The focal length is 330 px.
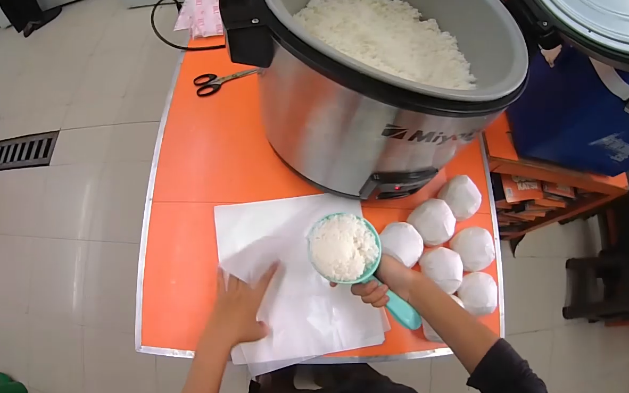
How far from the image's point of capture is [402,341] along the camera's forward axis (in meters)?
0.494

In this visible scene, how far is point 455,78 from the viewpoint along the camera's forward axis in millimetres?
486

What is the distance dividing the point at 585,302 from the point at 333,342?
1.825 meters

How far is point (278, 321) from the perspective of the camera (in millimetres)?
490

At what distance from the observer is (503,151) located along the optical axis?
0.672 m

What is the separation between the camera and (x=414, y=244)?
0.507m

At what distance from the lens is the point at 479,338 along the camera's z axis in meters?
0.332

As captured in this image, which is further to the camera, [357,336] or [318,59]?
[357,336]

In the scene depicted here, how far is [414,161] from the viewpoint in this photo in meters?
0.492

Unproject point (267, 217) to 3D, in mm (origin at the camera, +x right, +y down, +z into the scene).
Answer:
(-79, 35, 550)

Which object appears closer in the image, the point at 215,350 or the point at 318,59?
the point at 318,59

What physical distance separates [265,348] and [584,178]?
0.911 metres

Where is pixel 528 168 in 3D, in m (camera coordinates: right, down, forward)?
(0.531, -0.085, 0.686)

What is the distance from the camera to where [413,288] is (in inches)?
16.17

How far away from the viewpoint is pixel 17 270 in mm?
1252

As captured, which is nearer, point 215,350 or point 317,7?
point 215,350

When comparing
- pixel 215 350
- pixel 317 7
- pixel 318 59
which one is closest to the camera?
pixel 318 59

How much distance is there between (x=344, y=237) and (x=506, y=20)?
404mm

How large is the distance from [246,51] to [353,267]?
28.9cm

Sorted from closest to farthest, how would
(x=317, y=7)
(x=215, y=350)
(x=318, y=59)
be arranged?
1. (x=318, y=59)
2. (x=215, y=350)
3. (x=317, y=7)

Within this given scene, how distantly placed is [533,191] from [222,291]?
0.889 metres

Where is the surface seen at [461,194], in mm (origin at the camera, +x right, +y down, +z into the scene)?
(269, -10, 554)

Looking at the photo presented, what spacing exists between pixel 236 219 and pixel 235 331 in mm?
204
